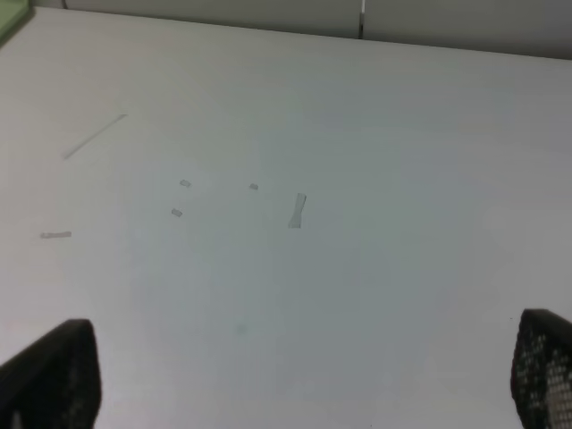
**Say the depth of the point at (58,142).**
55.9 cm

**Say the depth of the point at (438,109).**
56.8 cm

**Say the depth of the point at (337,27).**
65.9 cm

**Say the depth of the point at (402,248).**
45.2 cm

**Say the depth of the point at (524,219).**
46.8 cm

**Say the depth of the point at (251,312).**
41.9 cm

